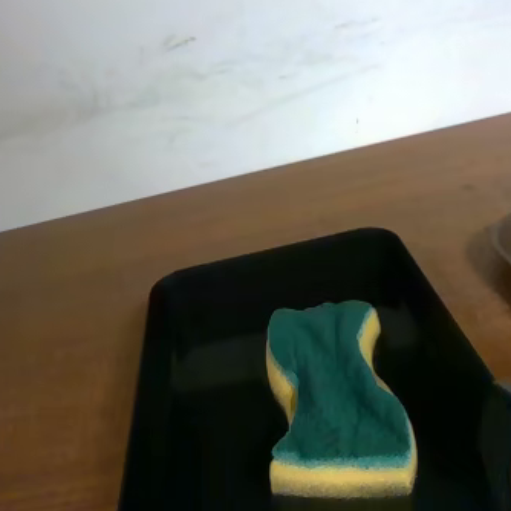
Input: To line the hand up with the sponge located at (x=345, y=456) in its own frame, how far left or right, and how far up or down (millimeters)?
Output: right by 50, then down by 121
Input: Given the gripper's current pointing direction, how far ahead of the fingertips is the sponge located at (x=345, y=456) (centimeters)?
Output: 9.1
